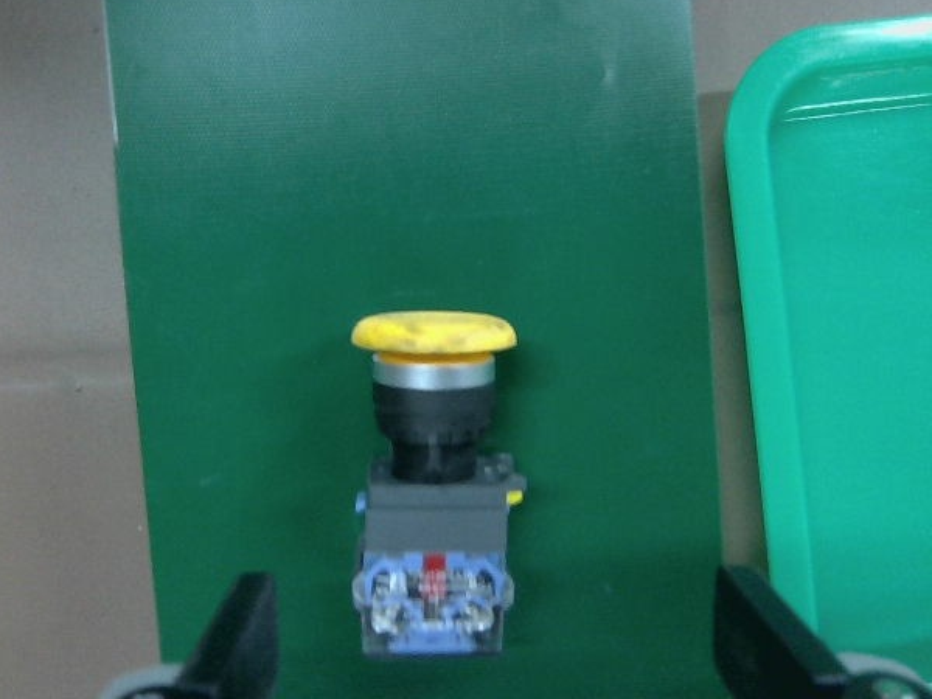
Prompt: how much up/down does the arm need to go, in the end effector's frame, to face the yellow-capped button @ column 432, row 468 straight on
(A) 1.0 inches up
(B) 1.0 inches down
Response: A

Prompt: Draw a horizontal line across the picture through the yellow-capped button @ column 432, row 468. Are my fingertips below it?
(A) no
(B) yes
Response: B

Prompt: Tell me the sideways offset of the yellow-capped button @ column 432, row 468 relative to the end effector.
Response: 0.5 inches to the left

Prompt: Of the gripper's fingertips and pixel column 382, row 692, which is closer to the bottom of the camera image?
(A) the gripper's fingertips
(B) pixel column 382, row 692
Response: B

